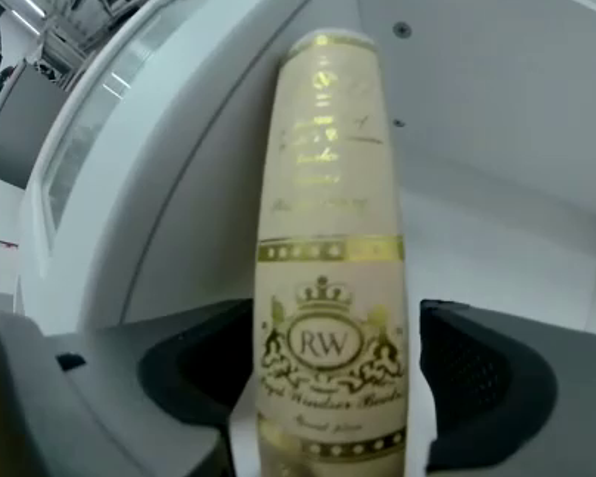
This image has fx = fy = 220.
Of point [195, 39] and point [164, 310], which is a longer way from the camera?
point [164, 310]
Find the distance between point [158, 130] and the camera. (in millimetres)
68 millimetres
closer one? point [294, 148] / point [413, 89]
point [294, 148]
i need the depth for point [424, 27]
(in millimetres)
104 millimetres
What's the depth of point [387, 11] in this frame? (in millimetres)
104 millimetres
